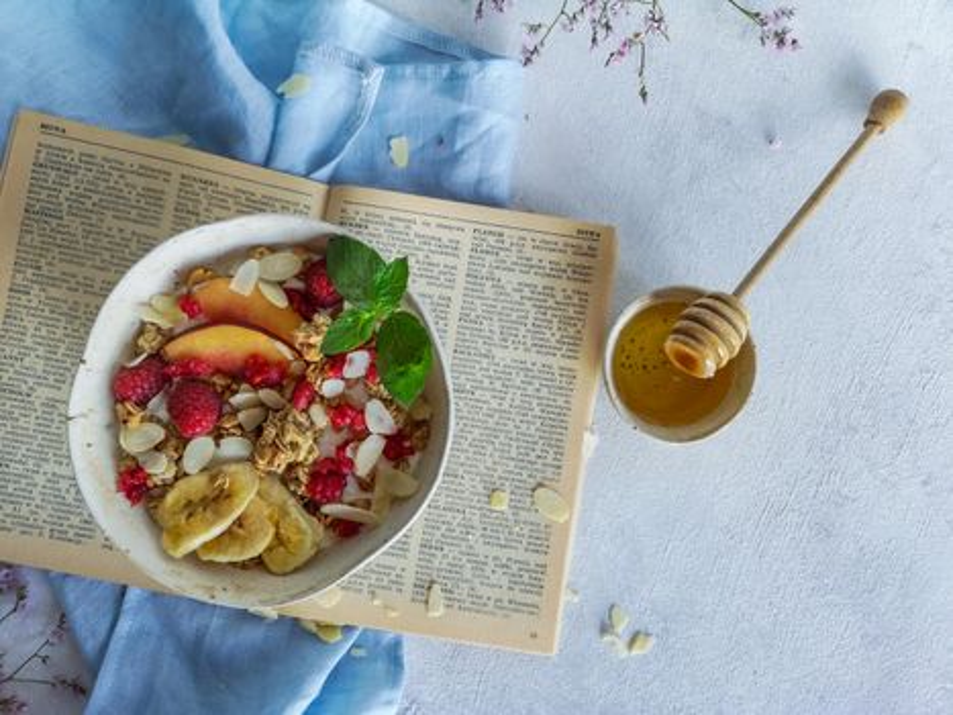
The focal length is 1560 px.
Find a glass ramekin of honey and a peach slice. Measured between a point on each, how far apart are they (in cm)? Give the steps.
Glass ramekin of honey: pixel (664, 380), depth ≈ 70.0 cm
Peach slice: pixel (227, 348), depth ≈ 64.2 cm
Difference across the image ≈ 18.7 cm
Depth difference = 70.0 − 64.2 = 5.8 cm
Total distance = √(difference across the image² + depth difference²) = √(18.7² + 5.8²) = 19.6 cm
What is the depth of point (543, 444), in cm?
70.1
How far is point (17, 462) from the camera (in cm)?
69.2
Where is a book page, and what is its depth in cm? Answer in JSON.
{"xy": [503, 413], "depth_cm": 70.3}
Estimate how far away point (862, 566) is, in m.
0.725
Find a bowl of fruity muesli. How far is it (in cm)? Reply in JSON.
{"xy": [258, 411], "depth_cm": 64.9}
